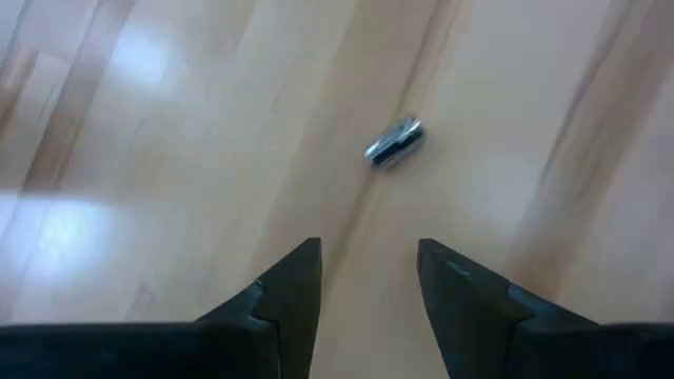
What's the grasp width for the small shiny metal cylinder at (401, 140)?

1.1 centimeters

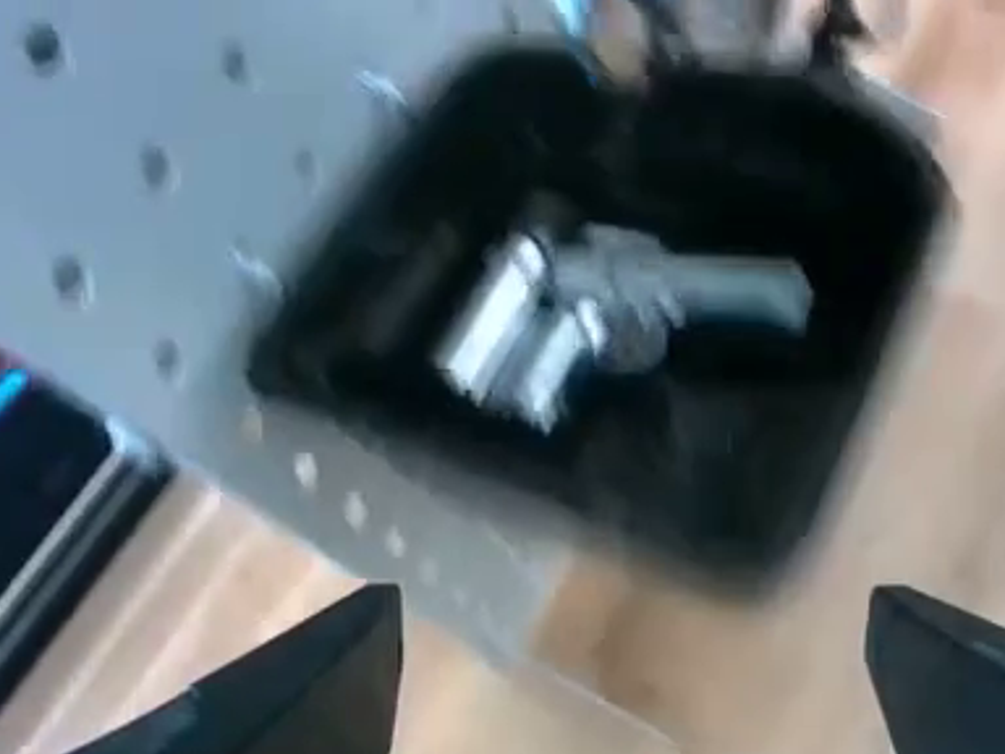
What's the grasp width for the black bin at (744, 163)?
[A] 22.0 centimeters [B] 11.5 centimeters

B

